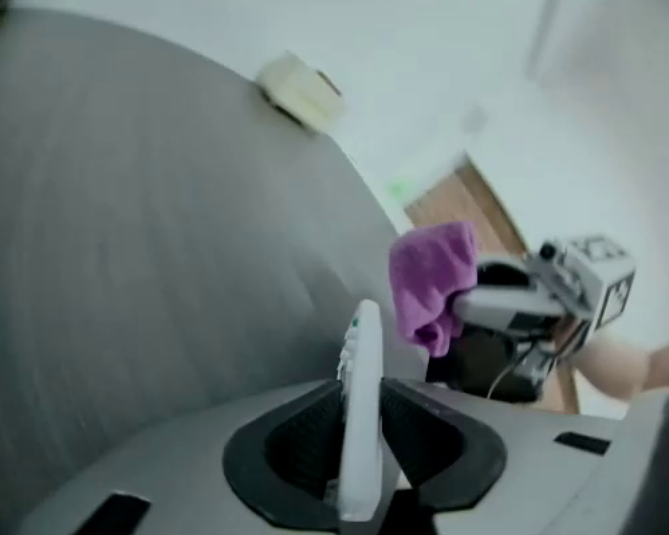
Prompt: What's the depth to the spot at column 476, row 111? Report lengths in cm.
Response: Approximately 101.7 centimeters.

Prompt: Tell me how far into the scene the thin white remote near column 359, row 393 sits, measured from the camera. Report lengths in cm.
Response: Approximately 9.7 centimeters.

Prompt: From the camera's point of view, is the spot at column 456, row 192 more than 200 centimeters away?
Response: No.

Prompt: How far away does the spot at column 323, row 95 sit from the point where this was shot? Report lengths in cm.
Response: Approximately 44.1 centimeters.

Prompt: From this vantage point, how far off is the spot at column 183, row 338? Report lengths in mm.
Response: Approximately 85 millimeters.

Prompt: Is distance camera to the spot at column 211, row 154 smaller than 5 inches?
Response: No.

